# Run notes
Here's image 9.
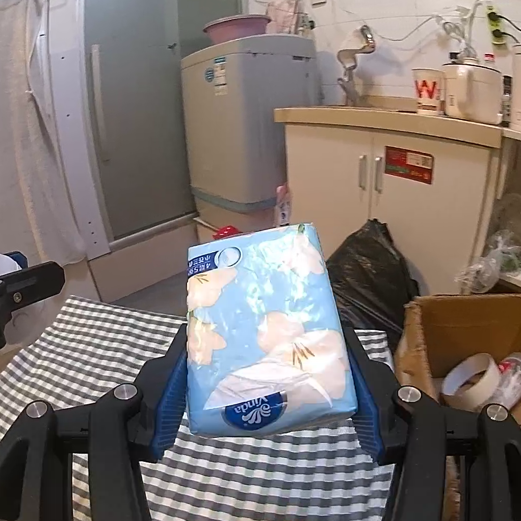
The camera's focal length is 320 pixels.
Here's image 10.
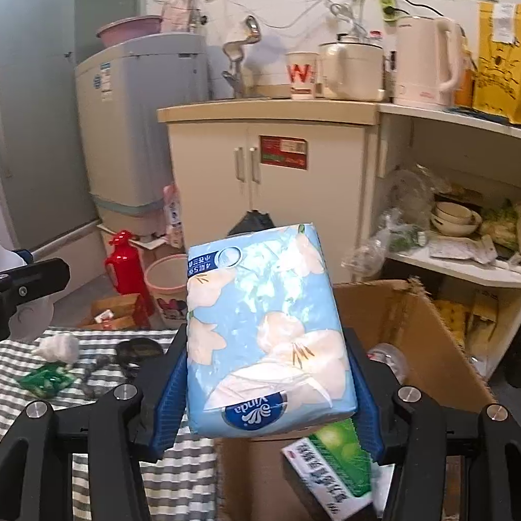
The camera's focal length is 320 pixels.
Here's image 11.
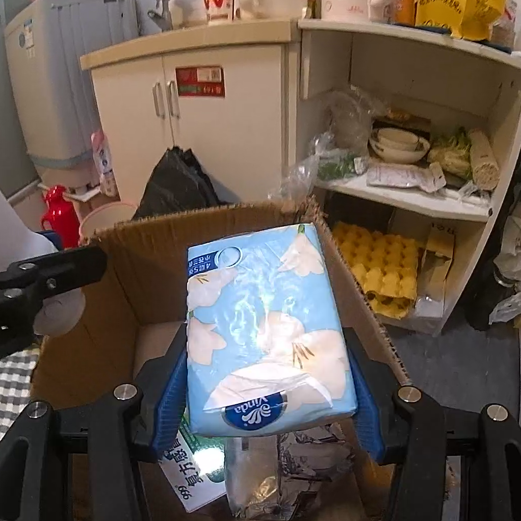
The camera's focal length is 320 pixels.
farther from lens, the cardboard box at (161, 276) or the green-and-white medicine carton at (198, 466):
The cardboard box
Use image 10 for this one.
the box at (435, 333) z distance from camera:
30.0 centimetres
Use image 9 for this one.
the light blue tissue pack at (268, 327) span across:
5.0 centimetres
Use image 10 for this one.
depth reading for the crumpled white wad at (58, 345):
36.0 centimetres
